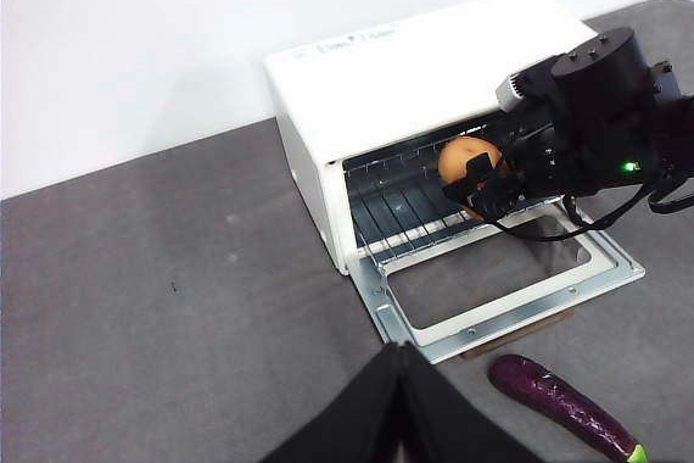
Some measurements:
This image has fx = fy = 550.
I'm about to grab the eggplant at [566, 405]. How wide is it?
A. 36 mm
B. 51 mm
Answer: A
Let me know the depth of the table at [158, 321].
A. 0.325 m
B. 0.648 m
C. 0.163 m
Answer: B
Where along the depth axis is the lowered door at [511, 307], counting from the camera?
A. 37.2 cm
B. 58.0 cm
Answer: B
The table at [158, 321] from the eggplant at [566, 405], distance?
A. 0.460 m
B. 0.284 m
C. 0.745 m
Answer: A
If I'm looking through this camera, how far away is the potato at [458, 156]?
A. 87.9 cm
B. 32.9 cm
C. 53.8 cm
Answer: C
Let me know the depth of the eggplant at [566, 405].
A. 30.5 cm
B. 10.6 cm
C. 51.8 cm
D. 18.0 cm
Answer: C
